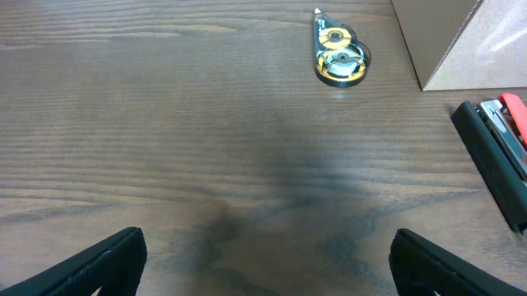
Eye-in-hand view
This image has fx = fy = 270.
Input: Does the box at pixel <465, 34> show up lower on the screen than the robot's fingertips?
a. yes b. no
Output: b.
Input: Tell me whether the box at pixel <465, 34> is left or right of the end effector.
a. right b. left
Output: a.
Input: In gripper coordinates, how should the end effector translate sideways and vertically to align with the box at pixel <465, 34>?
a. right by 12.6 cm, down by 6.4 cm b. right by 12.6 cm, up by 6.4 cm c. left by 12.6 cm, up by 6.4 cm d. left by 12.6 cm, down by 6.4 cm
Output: b.
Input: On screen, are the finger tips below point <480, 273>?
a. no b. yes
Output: a.
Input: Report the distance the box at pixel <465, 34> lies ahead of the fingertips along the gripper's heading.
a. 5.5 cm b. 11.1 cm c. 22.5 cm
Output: b.
